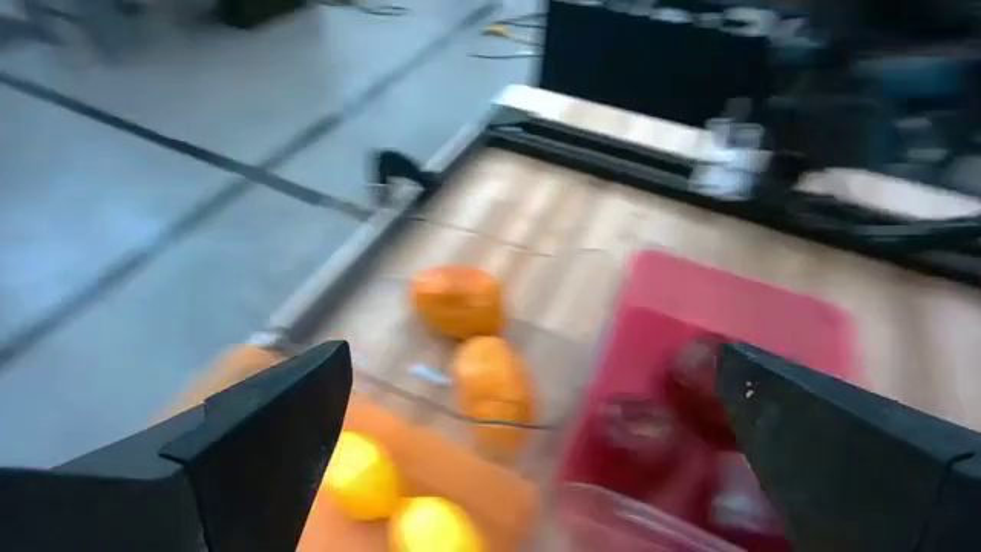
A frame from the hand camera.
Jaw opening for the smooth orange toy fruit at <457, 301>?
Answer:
7.9 centimetres.
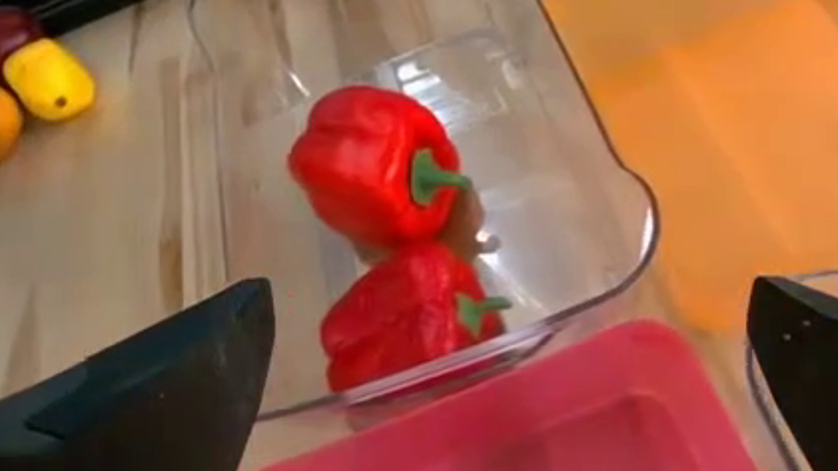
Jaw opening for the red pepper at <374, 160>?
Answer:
8.1 centimetres.
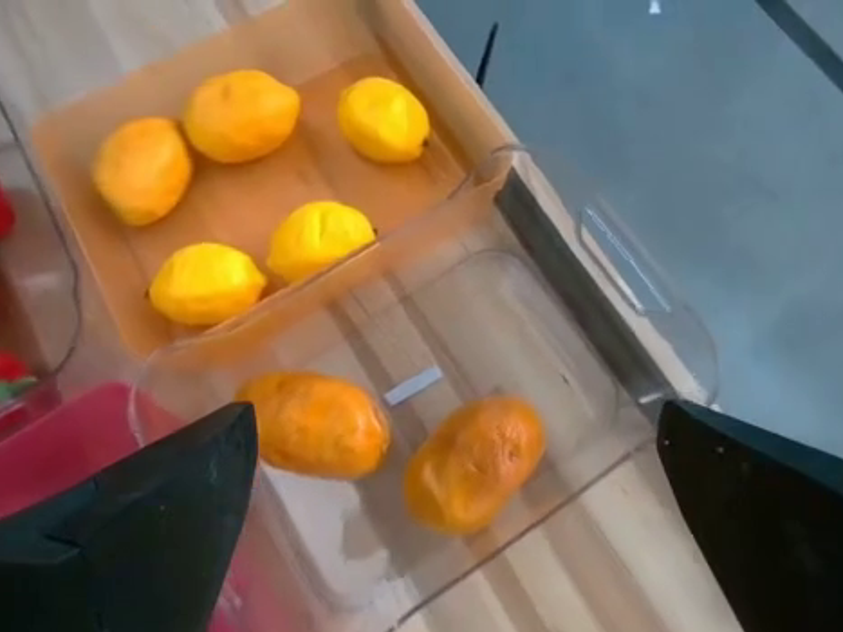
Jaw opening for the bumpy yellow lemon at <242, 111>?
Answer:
7.3 centimetres.
